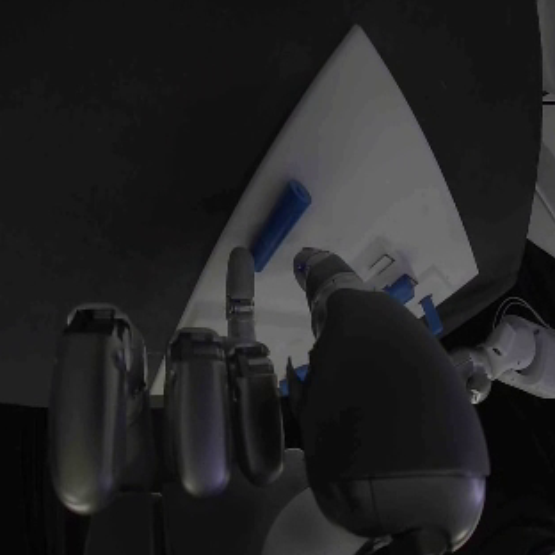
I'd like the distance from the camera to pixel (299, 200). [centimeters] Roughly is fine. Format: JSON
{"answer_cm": 12}
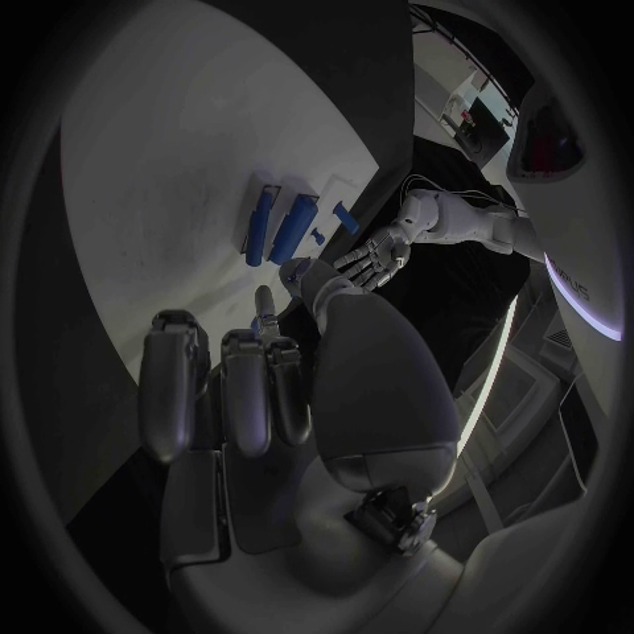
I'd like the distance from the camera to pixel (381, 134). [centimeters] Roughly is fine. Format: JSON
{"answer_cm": 19}
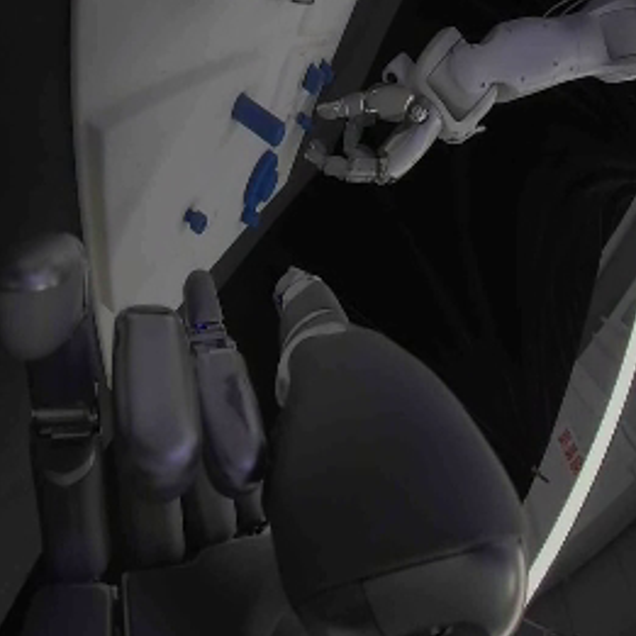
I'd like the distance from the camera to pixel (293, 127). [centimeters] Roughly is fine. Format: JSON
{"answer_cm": 39}
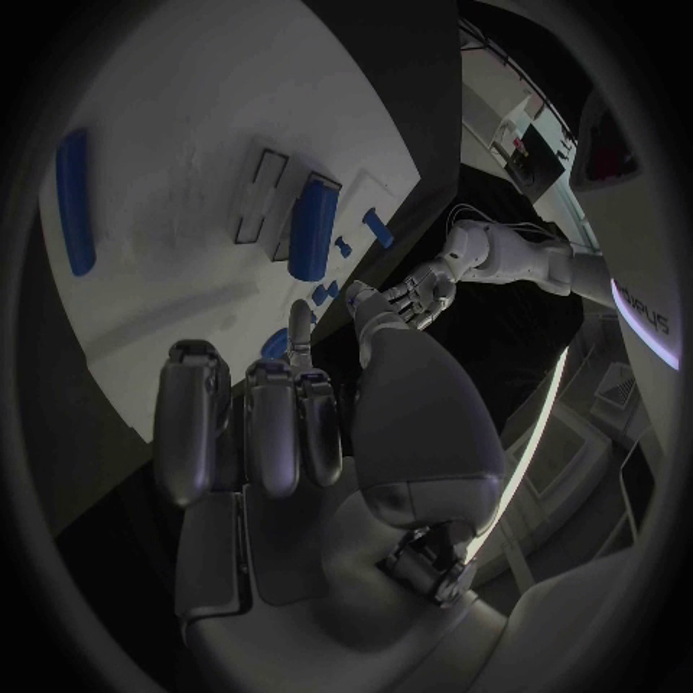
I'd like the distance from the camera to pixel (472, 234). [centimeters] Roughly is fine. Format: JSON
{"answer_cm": 33}
